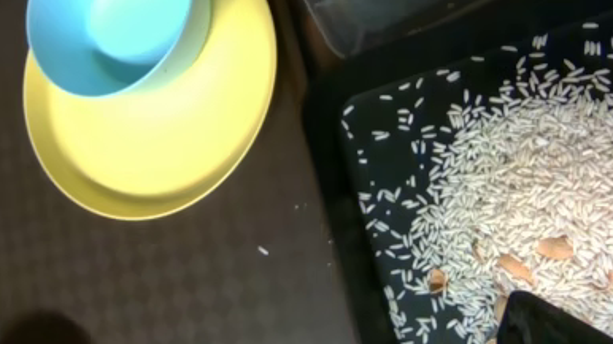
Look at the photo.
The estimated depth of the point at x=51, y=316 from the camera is 33.7 centimeters.
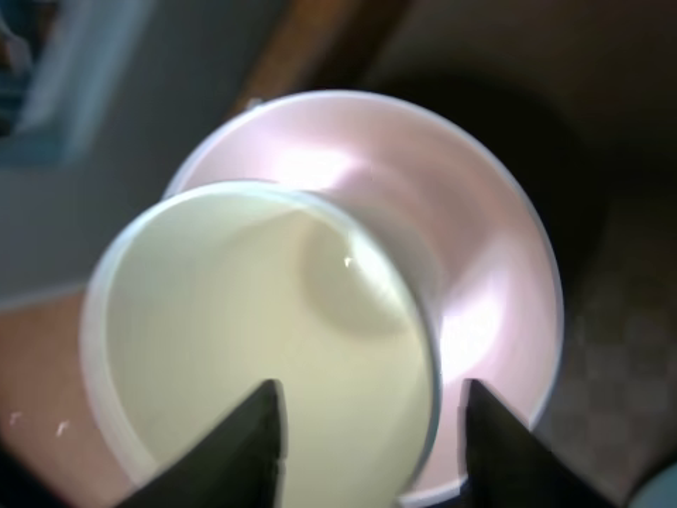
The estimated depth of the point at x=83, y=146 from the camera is 13.3 centimeters.
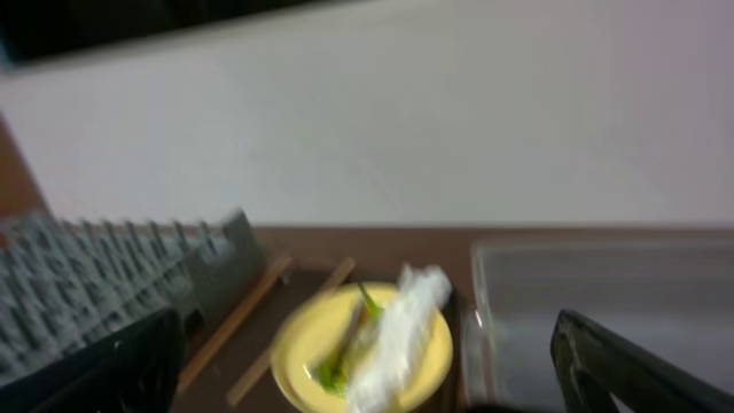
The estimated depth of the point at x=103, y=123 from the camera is 77.1 centimeters.
